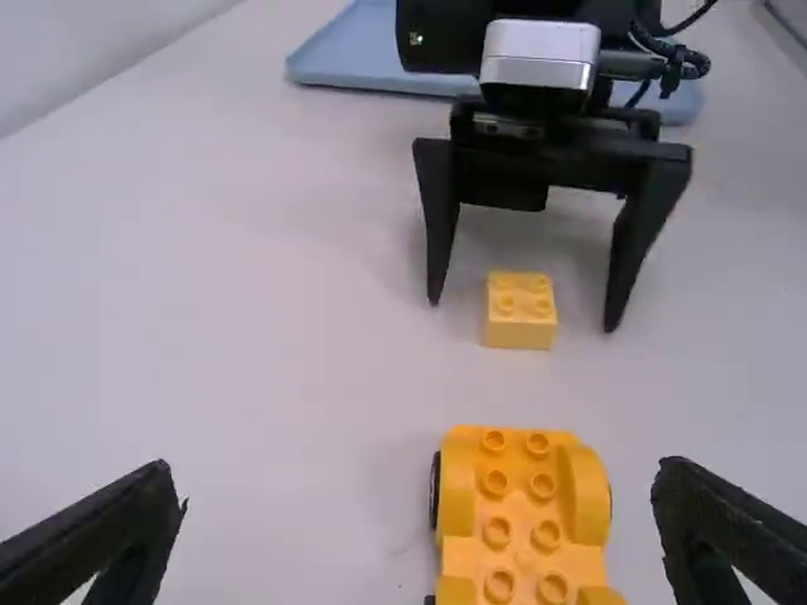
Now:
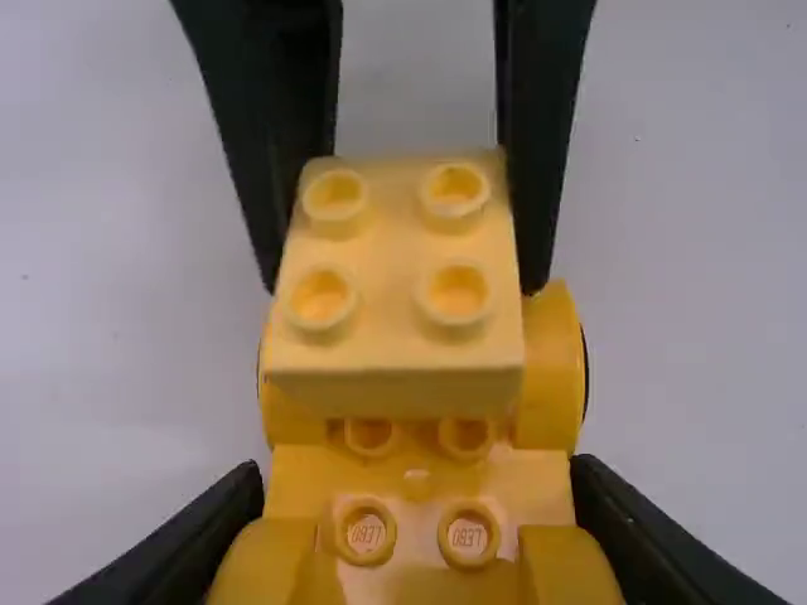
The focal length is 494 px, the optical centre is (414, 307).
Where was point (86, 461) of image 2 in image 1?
[316, 511]
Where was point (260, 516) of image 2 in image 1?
on the gripper
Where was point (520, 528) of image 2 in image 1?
[579, 588]
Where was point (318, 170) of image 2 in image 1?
moved
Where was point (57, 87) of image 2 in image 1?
[289, 263]
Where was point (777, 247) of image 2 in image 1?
[748, 448]
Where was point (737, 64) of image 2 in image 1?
[732, 316]
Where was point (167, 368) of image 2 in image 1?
[363, 462]
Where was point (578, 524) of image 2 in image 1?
on the gripper
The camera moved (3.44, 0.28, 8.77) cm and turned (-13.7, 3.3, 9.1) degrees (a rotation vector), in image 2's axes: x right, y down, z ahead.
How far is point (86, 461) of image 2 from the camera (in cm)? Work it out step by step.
In image 1: (316, 511)
Lens distortion: small
Corrected for the turn = (316, 511) rotated by (13.7, -3.3, -9.1) degrees = (317, 399)
Parallax in x = 317 - 86 = 231 px
Pixels from centre = 317 - 414 = -97 px
Depth = (focal length * move right - pixels from centre * move ahead) / parallax = (494 * 3.44 - (-97) * 8.77) / 231 = (1699.36 - (-850.69)) / 231 = 2550.05 / 231 = 11.0 cm
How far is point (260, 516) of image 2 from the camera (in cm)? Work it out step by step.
In image 1: it moves with the camera, so can't triangulate
Estimated depth ≈ 7.0 cm
